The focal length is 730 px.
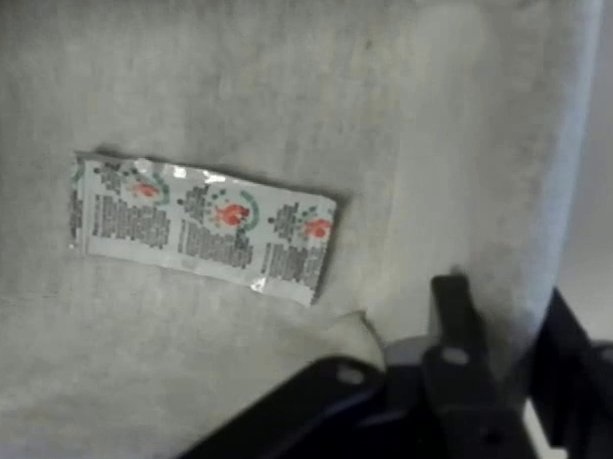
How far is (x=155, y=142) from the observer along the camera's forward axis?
0.230 m

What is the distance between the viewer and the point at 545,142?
131 mm

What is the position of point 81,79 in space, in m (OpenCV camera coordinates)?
(-0.066, -0.044, 0.224)

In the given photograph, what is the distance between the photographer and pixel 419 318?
0.633 feet

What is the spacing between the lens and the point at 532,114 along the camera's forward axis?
0.428ft

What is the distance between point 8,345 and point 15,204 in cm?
4.4

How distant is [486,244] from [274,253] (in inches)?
4.20

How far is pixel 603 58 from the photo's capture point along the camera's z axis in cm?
25.9

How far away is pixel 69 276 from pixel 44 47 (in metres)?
0.072

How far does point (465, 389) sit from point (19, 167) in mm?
169

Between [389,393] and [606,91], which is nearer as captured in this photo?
[389,393]

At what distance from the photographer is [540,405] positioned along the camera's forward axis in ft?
0.472

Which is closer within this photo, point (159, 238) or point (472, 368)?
point (472, 368)

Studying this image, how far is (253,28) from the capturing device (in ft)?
0.712

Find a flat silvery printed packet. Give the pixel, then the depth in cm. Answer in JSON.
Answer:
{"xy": [203, 228], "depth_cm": 23.8}

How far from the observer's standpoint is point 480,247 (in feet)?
0.486

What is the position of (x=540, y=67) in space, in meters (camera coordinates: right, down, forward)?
(0.041, -0.029, 0.127)

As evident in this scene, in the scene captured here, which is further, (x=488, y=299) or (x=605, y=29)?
(x=605, y=29)
